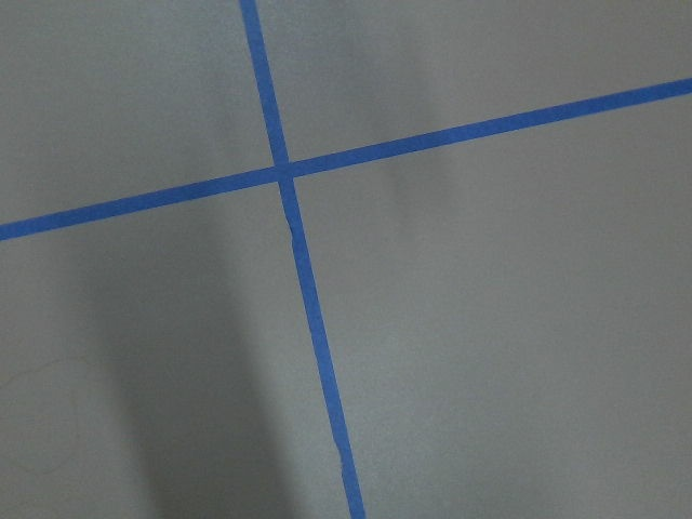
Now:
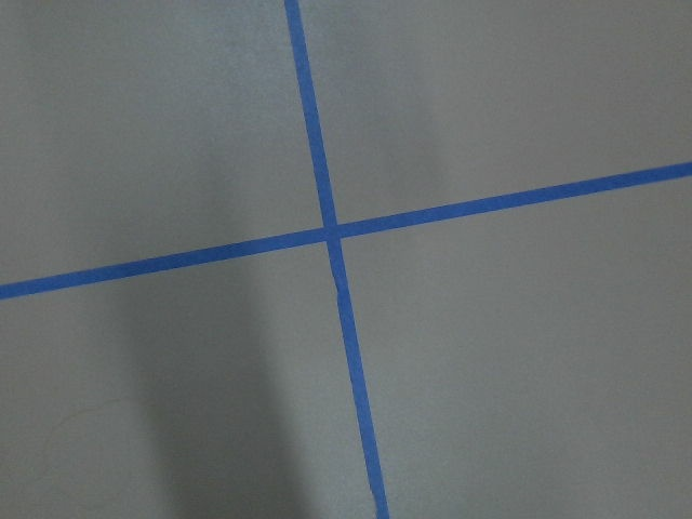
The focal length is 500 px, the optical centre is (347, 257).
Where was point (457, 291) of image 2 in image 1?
[421, 231]
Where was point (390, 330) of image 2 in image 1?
[351, 275]
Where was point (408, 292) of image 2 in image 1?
[368, 234]
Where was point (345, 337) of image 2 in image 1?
[302, 284]
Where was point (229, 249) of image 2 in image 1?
[173, 193]
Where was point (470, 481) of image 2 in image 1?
[440, 431]
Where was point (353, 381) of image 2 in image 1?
[312, 330]
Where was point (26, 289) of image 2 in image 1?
out of view
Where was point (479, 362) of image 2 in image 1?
[446, 306]
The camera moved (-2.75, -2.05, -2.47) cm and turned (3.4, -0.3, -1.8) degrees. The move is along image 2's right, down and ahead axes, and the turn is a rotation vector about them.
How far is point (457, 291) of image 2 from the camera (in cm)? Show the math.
Match in image 1: (421, 231)
Lens distortion: small
Without the rotation = (421, 231) rotated by (-3.4, 0.3, 1.8) degrees = (424, 263)
Shift in x = 424 - 457 = -33 px
Pixels from centre = 424 - 347 = 77 px
Depth = (focal length · move right - pixels from centre · move ahead) / shift = (500 · (-2.75) - 77 · (-2.47)) / (-33) = (-1375 - (-190.19)) / (-33) = -1184.81 / (-33) = 35.9 cm
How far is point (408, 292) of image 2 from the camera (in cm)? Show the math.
Match in image 1: (368, 234)
Lens distortion: small
Without the rotation = (368, 234) rotated by (-3.4, 0.3, 1.8) degrees = (371, 264)
Shift in x = 371 - 408 = -37 px
Pixels from centre = 371 - 347 = 24 px
Depth = (focal length · move right - pixels from centre · move ahead) / shift = (500 · (-2.75) - 24 · (-2.47)) / (-37) = (-1375 - (-59.28)) / (-37) = -1315.72 / (-37) = 35.6 cm
